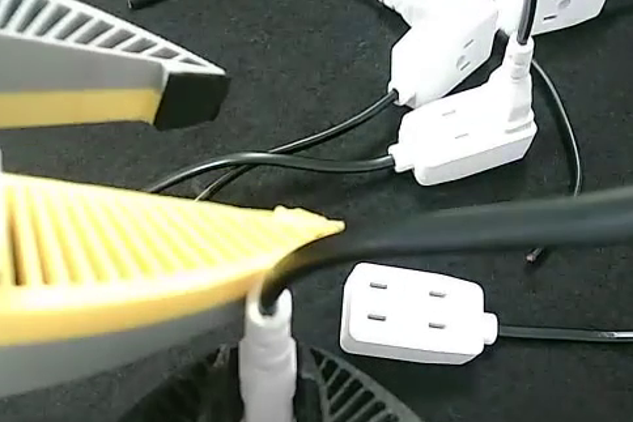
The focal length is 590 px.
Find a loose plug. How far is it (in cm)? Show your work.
Location: (267, 414)
Endpoints: (238, 374), (297, 374)
Size in pixels = 297 - 238 = 59 px
True size ≈ 1.2 cm
Depth = focal length · true size / size in pixels = 590 · 1.2 / 59 = 12.0 cm
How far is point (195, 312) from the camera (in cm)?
8.7
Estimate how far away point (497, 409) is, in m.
0.21
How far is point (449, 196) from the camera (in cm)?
24.8
